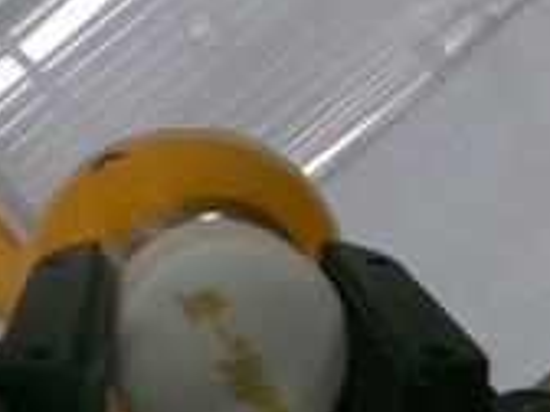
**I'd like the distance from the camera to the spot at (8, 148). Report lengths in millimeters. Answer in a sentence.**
The distance between the lens and the spot at (8, 148) is 336 mm.

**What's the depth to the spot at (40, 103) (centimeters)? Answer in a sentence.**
The distance from the camera to the spot at (40, 103) is 33.9 cm.

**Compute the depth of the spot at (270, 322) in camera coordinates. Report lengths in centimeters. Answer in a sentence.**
The camera sees the spot at (270, 322) at a depth of 8.9 cm.

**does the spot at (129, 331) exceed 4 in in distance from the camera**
nope

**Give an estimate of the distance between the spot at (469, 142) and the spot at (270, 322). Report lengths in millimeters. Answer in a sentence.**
The Euclidean distance from the spot at (469, 142) to the spot at (270, 322) measures 330 mm.

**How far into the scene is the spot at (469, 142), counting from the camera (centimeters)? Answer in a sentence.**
In camera coordinates, the spot at (469, 142) has a depth of 40.0 cm.

